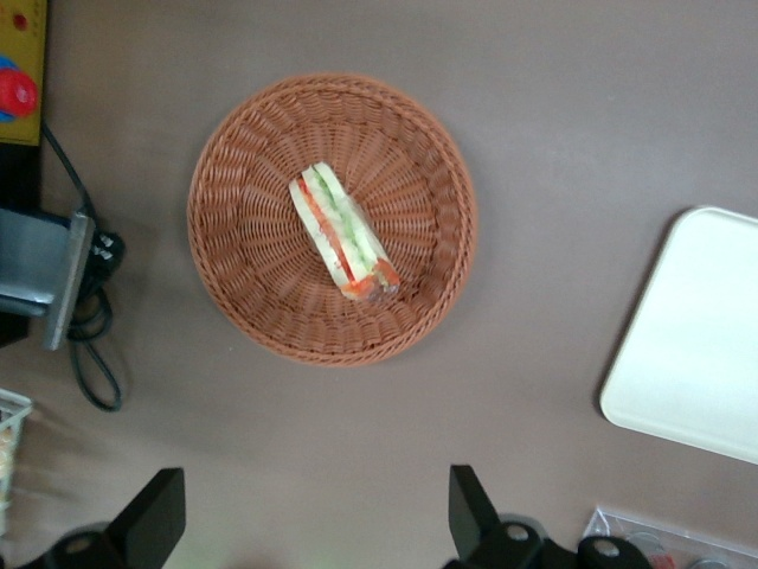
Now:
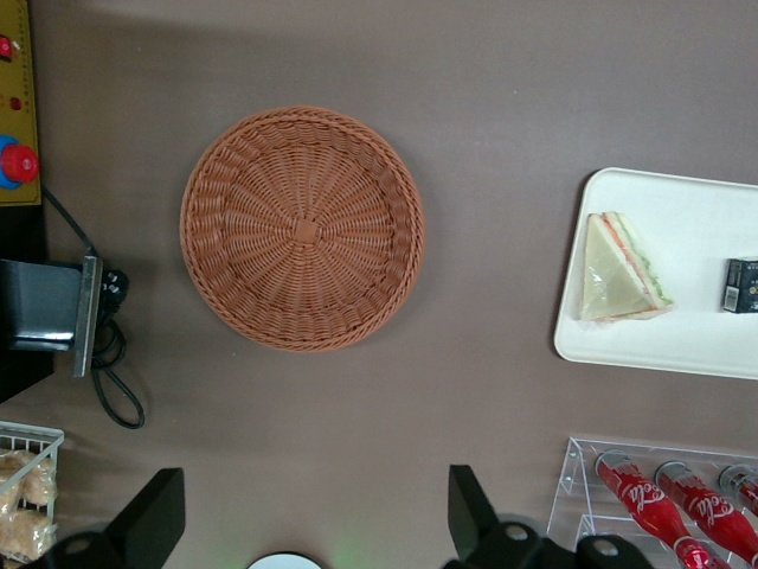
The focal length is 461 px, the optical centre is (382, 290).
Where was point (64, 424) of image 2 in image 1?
[33, 393]
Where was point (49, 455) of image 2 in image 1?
[11, 426]
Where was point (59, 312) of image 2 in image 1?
[41, 271]
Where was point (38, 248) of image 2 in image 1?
[28, 194]
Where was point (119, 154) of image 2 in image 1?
[134, 101]
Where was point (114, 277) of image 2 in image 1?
[109, 242]
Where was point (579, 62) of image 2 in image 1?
[698, 72]
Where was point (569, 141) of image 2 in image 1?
[664, 168]
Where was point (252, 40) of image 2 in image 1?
out of view
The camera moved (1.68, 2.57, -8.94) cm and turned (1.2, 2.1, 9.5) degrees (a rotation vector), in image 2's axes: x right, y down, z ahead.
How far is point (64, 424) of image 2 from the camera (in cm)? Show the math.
Match in image 1: (33, 393)
Lens distortion: small
With the camera's turn undone = (33, 393) rotated by (-1.2, -2.1, -9.5) degrees = (27, 466)
Disparity in y = 466 - 424 = 42 px
Pixels from centre = 466 - 290 = 176 px
Depth = (focal length * move down - pixels from centre * move ahead) / disparity = (461 * 2.57 - 176 * (-8.94)) / 42 = (1184.77 - (-1573.44)) / 42 = 2758.21 / 42 = 65.7 cm
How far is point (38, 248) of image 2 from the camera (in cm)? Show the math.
Match in image 1: (28, 194)
Lens distortion: small
With the camera's turn undone = (28, 194) rotated by (-1.2, -2.1, -9.5) degrees = (-9, 264)
Disparity in x = -9 - 38 = -47 px
Pixels from centre = -9 - 382 = -391 px
Depth = (focal length * move right - pixels from centre * move ahead) / disparity = (461 * 1.68 - (-391) * (-8.94)) / (-47) = (774.48 - 3495.54) / (-47) = -2721.06 / (-47) = 57.9 cm
